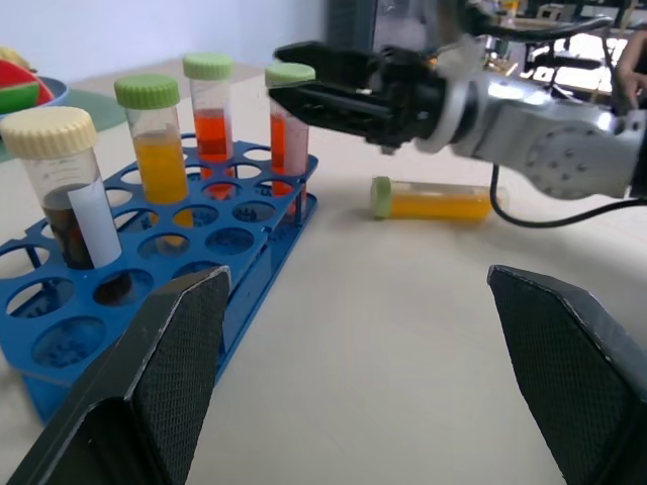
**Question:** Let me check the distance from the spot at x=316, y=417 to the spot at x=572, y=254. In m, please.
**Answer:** about 0.241 meters

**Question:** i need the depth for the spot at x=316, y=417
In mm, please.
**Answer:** about 188 millimeters

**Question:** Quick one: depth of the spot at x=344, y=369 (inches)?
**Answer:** about 8.3 inches

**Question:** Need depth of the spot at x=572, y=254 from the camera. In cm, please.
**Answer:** about 30.8 centimeters

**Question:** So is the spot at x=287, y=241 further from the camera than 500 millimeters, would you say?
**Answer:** no

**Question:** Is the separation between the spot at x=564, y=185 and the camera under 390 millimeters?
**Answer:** yes

